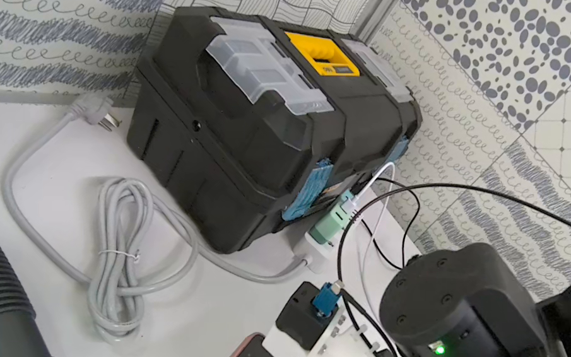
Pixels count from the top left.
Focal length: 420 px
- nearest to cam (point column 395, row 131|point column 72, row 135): Point column 72, row 135
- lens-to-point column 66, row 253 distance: 42 centimeters
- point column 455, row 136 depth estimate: 75 centimeters
